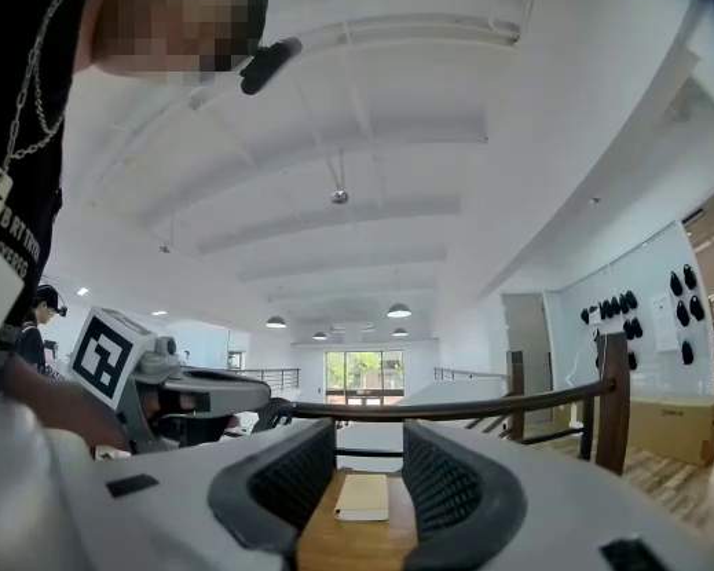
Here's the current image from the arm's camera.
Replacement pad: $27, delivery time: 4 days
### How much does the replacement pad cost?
The replacement pad costs $27.

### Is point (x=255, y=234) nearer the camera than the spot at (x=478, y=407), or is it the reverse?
The spot at (x=478, y=407).

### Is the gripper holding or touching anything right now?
The gripper isn't clearly holding anything; its jaws are open on either side of a small tan block-like object resting on a wooden surface.

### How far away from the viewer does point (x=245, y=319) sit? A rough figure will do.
About 5.4 metres.

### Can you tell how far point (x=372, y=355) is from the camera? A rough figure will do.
About 5.6 metres.

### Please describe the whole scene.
A wide-angle view from a gripper looks across a bright, white room with a high curved ceiling, hanging lamps and a window with greenery outside. A person in a dark top stands close by on the left near another device with a black-and-white square marker, and someone else is farther back. On the right are a wooden post with a railing, a cardboard box and a wall hung with dark items.

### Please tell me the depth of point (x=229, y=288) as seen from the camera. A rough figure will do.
About 5.1 metres.

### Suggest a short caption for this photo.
Open gripper in a bright, white hall

